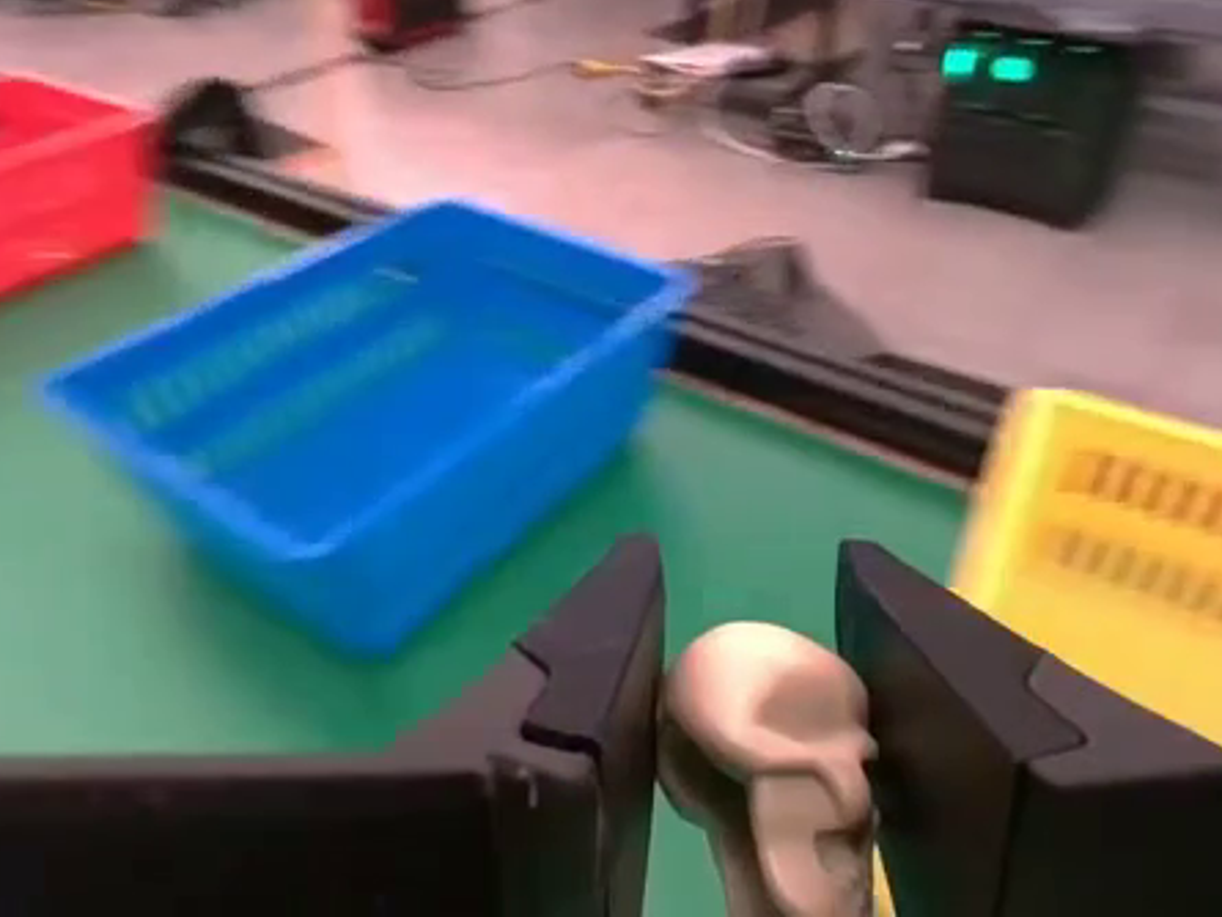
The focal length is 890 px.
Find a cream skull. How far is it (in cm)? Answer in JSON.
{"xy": [803, 833], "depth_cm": 7.7}
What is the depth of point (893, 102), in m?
2.776
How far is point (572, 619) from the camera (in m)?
0.081
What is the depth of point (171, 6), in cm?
353.9
